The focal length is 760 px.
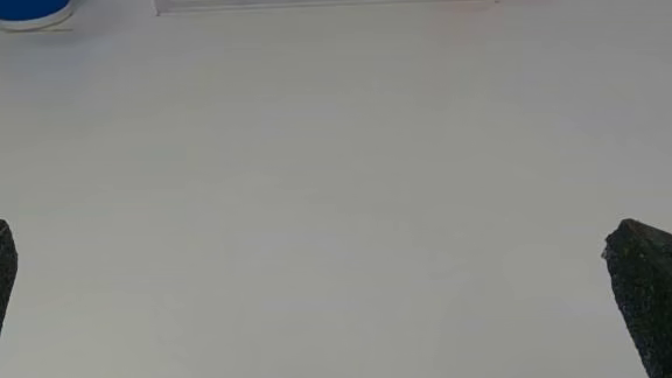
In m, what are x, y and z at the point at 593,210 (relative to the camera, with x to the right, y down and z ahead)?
(0.116, 0.011, 0.357)

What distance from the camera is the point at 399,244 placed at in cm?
33.5

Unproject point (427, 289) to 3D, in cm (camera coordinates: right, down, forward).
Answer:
(3.7, 4.2, 31.2)

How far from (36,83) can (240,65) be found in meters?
0.128

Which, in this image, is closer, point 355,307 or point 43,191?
point 355,307

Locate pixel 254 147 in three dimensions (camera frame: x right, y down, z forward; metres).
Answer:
(-0.044, -0.021, 0.399)

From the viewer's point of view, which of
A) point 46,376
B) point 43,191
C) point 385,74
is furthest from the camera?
point 385,74

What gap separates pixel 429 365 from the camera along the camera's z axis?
0.279 meters

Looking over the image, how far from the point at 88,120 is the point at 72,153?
0.111 feet

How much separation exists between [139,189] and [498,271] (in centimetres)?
17.5

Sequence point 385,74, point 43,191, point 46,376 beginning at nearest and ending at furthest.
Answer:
point 46,376, point 43,191, point 385,74

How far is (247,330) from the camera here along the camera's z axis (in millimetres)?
291

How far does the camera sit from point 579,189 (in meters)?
0.371

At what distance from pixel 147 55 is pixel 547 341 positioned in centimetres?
31.8

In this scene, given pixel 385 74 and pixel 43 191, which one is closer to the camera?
pixel 43 191

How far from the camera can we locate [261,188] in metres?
0.370

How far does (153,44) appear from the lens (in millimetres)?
501

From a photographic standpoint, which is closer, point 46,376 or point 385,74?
point 46,376

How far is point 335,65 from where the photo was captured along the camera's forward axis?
1.553ft

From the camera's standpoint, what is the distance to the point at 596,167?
0.386 meters

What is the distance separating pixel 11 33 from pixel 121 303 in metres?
0.304

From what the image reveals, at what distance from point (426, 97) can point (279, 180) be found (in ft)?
0.374

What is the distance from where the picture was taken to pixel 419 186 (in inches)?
14.66
